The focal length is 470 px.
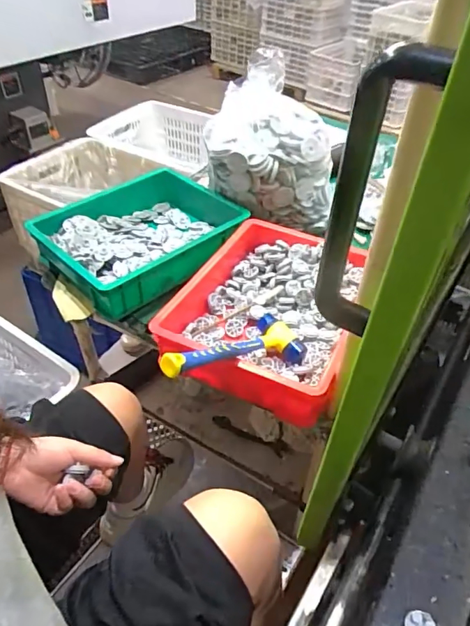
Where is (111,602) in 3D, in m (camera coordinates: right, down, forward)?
(-0.114, 0.268, 0.435)

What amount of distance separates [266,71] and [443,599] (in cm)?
86.2

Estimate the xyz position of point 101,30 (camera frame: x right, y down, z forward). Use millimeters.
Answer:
(-631, -1335, 2217)

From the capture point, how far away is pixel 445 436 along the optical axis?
61.9 cm

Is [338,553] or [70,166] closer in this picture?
[338,553]

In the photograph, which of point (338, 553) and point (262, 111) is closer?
point (338, 553)

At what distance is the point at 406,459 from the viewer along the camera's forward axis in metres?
0.470

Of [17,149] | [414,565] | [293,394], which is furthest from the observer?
[17,149]

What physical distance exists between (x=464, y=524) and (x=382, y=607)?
14.2 cm

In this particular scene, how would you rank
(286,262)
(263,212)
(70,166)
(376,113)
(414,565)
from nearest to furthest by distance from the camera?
(376,113)
(414,565)
(286,262)
(263,212)
(70,166)

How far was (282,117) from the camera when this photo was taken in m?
0.907

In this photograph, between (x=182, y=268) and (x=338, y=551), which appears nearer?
(x=338, y=551)

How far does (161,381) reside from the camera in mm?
1043

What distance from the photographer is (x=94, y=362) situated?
3.277 ft

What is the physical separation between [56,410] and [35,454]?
10.9 centimetres

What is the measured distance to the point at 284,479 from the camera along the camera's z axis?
877mm

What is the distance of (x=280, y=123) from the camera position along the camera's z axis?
35.49 inches

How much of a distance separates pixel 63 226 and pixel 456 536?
0.815 metres

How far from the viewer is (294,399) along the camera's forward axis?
61.1 cm

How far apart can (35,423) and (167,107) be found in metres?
1.477

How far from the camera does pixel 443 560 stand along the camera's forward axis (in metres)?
0.505

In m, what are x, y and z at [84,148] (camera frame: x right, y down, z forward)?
(-0.495, -0.544, 1.547)

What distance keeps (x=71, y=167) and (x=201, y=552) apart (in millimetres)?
1339
